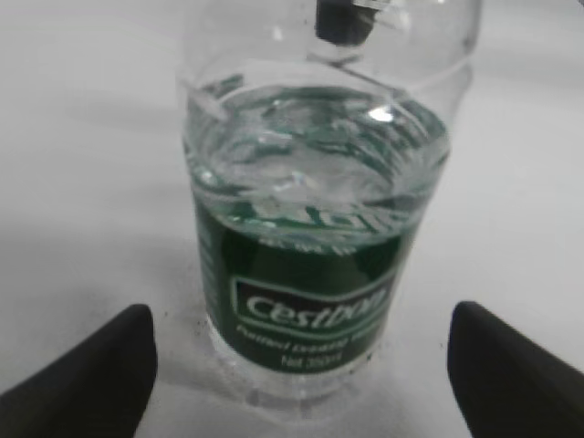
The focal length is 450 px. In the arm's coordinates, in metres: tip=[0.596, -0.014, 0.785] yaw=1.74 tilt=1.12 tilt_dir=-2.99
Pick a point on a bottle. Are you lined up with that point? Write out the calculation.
Bottle: at (266, 86)
Spot straight below the gripper: (302, 336)
Gap right in the picture ~ -0.019 m
Gap up in the picture ~ 0.204 m
Picture right, in the arm's axes = (cos(yaw), sin(yaw)) = (cos(1.74), sin(1.74)) = (-0.168, 0.986)
Picture up, in the arm's axes = (-sin(yaw), cos(yaw)) = (-0.986, -0.168)
Move = gap right * picture right + gap up * picture up = -0.019 * (-0.168, 0.986) + 0.204 * (-0.986, -0.168) = (-0.198, -0.053) m
New position = tip + move = (0.596, -0.014) + (-0.198, -0.053) = (0.398, -0.067) m
Length of the move = sqrt((-0.198)**2 + (-0.053)**2) = 0.205 m
Lined up (within 0.02 m)? 0.205 >= 0.02, so no
